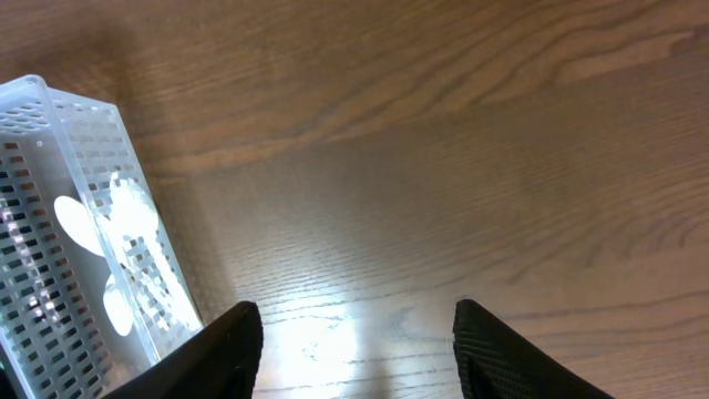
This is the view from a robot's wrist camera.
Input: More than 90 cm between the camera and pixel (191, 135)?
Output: no
